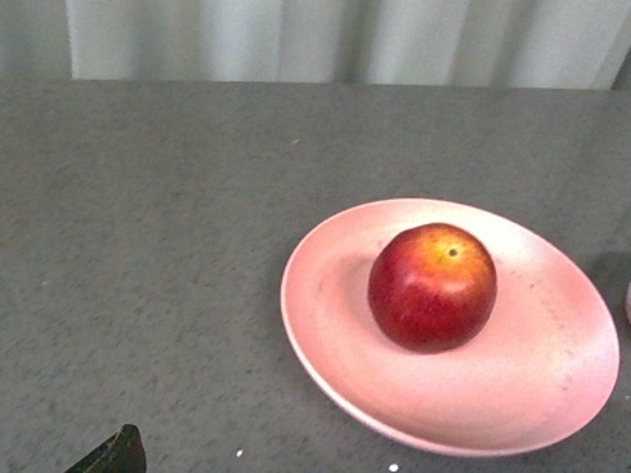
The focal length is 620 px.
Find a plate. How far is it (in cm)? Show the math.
Location: (530, 383)
Opposite edges: (286, 327), (614, 327)
Size in pixels = 614 - 286 = 328 px
True size ~ 21.2 cm
Distance from the camera = focal length * true size / size in pixels = 620 * 21.2 / 328 = 40.1 cm
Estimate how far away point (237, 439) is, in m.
0.34
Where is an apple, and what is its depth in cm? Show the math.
Location: (433, 277)
Opposite edges: (386, 334), (480, 241)
Size in pixels = sqrt((480 - 386)**2 + (334 - 241)**2) = 132 px
True size ~ 7.9 cm
Distance from the camera = focal length * true size / size in pixels = 620 * 7.9 / 132 = 37.1 cm
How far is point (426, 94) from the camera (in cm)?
65.1
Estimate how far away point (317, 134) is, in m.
0.57
